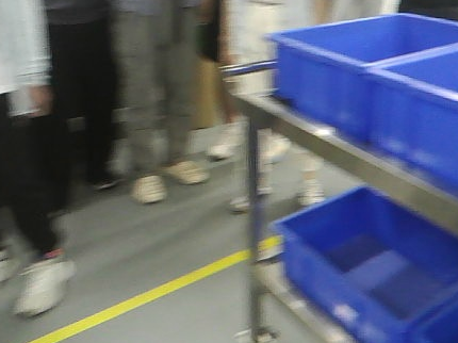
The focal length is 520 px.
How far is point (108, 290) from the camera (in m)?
1.975
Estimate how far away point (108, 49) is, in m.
2.462
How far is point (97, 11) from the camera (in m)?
2.352
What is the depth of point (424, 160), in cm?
95.3
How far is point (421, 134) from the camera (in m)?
0.941
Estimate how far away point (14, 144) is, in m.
1.700
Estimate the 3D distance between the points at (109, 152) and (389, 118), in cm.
206.1
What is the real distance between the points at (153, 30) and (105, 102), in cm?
56.3
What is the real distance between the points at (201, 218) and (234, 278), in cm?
45.4
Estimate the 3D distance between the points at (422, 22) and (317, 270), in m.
0.731
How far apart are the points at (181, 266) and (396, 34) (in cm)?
129.3
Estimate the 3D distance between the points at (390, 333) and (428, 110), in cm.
54.0
